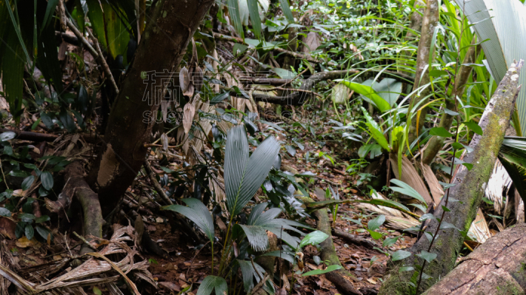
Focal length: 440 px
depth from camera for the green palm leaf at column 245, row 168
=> 213 centimeters.
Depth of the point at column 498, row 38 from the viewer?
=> 273 centimeters.
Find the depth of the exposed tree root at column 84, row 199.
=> 228 centimeters.
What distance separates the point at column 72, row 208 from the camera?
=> 233 centimeters.
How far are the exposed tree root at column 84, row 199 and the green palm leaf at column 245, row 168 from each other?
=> 87 centimeters.
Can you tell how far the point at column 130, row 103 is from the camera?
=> 211 centimeters.
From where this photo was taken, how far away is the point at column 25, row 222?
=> 212 centimeters.
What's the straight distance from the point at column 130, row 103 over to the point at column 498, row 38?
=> 226 centimeters.
